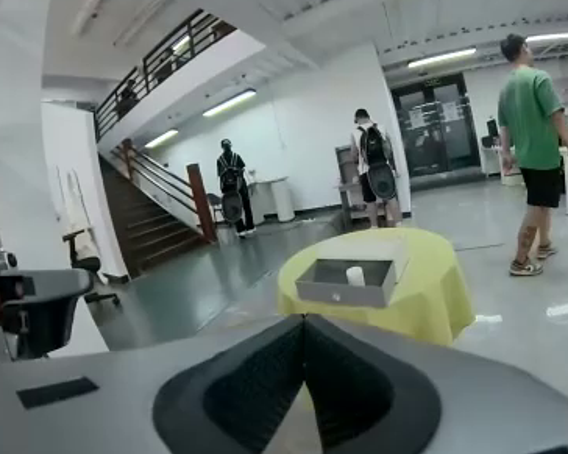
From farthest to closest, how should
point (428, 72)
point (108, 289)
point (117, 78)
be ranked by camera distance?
1. point (117, 78)
2. point (428, 72)
3. point (108, 289)

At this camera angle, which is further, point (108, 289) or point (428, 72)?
point (428, 72)

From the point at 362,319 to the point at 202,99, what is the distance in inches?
188.01

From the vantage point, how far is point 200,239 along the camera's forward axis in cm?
380.9

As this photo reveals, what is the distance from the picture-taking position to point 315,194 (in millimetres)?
4107

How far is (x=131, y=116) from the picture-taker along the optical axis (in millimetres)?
4235

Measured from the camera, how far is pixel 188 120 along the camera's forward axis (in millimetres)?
5108

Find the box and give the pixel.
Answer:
(348, 281)

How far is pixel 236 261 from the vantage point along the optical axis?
259.5 cm

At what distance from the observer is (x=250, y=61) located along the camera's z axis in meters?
2.730

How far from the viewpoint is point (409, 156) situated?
483.3 centimetres

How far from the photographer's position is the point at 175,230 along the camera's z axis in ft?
12.796

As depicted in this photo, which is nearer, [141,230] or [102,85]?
[141,230]

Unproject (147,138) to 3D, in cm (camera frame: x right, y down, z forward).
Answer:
(-338.7, -208.7, 511.5)

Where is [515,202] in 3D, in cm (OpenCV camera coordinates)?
(334.0, -26.4, 247.7)

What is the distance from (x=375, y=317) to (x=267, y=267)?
5.686 feet

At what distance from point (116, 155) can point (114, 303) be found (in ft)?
15.193

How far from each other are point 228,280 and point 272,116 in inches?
126.75
